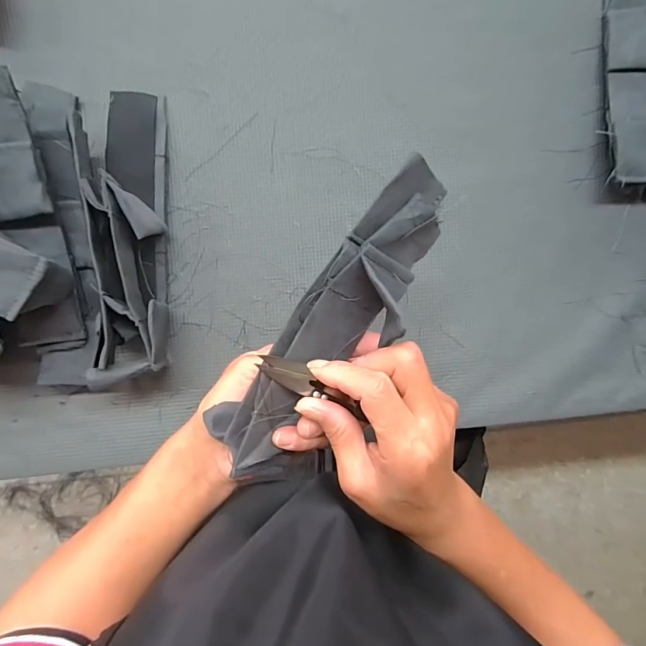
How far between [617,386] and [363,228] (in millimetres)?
316

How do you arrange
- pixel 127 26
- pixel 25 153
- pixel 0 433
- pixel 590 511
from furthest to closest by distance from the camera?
pixel 590 511
pixel 0 433
pixel 127 26
pixel 25 153

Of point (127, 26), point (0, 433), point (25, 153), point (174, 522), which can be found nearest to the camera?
point (174, 522)

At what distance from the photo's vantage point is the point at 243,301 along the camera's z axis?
0.349 metres

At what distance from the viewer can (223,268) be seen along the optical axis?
0.346 metres

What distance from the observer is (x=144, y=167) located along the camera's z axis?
12.65 inches

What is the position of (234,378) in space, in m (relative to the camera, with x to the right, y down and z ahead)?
(-0.052, 0.032, 0.234)

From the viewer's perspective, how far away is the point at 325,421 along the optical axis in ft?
0.705

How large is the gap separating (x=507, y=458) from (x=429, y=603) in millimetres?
1158

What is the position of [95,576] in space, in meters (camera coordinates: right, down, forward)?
(-0.136, 0.152, 0.245)

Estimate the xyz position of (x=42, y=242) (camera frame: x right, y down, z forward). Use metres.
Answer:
(-0.215, -0.062, 0.306)

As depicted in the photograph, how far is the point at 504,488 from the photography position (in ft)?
3.969

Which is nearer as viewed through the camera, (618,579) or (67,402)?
(67,402)

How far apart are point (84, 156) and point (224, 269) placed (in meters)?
0.138

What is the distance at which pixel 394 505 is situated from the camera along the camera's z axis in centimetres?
20.5

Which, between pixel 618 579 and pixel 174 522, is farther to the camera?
pixel 618 579

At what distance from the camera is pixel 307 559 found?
193 millimetres

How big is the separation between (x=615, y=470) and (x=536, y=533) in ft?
1.003

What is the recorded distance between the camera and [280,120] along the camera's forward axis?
334 millimetres

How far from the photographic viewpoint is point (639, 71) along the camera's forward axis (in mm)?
326

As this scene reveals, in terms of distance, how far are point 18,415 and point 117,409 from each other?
0.273 feet

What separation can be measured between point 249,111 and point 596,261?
0.337 m

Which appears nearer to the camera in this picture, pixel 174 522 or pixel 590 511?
pixel 174 522
